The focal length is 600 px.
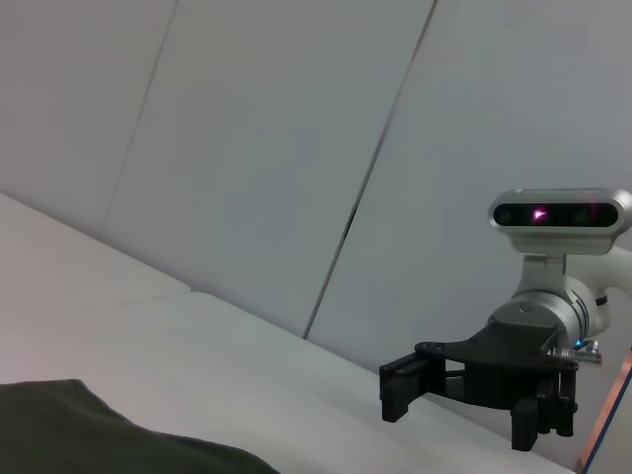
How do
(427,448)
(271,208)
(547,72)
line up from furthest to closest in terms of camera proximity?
1. (271,208)
2. (547,72)
3. (427,448)

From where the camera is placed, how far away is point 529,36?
2.482ft

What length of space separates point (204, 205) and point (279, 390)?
1.195ft

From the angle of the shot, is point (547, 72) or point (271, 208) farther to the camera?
point (271, 208)

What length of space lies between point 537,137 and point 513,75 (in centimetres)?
8.4

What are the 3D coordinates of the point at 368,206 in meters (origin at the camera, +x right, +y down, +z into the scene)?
(0.082, -0.047, 0.832)

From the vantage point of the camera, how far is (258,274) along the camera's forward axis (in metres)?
0.894

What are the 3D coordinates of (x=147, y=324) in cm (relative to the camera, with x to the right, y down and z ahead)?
(-18.7, 9.7, 69.9)

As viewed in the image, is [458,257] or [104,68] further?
[104,68]

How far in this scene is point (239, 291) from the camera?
90.5 cm

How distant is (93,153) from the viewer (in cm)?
97.8

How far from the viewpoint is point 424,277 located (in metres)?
0.813

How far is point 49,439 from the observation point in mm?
404

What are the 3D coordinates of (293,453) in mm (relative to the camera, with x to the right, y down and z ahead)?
(-14, 187, 530)

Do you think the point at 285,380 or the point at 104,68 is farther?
the point at 104,68

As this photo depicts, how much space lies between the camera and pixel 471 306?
0.795m

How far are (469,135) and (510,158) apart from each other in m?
0.059

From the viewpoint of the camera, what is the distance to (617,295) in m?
0.739

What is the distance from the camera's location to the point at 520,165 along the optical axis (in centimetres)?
76.7

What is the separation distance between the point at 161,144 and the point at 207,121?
0.286ft

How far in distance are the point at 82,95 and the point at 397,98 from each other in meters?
0.512

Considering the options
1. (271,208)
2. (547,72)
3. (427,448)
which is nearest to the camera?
(427,448)

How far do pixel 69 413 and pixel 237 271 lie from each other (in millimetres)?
474
